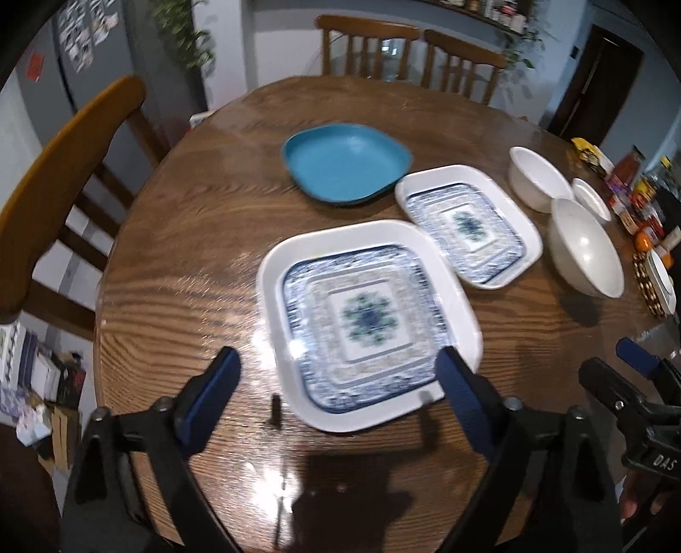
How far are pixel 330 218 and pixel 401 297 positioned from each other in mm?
97

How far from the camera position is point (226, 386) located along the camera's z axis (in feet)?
0.30

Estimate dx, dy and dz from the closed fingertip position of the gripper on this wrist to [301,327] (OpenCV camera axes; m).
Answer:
(-0.028, 0.001, 0.052)

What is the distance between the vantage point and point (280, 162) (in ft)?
0.91

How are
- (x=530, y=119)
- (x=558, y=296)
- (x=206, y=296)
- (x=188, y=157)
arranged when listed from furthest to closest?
(x=530, y=119), (x=188, y=157), (x=558, y=296), (x=206, y=296)

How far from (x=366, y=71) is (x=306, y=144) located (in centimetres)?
95.6

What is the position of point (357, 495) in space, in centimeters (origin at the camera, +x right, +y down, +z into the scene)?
(1.0, 14.3, 12.7)

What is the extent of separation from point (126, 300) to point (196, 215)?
0.362 feet

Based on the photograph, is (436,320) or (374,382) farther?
(436,320)

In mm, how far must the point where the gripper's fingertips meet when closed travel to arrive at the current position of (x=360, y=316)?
63

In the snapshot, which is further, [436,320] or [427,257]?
[427,257]

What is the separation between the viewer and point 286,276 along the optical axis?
0.665 ft

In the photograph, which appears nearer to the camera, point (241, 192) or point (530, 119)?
point (241, 192)

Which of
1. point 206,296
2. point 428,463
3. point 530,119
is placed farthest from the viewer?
point 530,119

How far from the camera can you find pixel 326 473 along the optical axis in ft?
0.44

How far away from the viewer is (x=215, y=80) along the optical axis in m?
0.87

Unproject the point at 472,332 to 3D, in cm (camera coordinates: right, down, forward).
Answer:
(10.1, 4.2, 18.2)

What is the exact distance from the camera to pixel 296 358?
0.17 meters

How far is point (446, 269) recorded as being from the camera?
0.688ft

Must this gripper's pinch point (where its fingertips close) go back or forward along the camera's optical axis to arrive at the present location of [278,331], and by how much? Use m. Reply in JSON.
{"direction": "forward", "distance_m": 0.048}

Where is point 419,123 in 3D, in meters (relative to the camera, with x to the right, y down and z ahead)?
(0.126, -0.250, 0.357)

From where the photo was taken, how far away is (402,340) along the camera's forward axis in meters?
0.18

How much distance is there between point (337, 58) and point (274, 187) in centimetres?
109.3

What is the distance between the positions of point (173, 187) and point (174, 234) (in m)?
0.08

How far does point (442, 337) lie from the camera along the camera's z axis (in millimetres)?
187

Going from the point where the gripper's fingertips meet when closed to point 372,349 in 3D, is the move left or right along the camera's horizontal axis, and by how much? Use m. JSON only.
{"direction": "right", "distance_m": 0.022}

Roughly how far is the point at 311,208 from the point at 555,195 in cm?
34.9
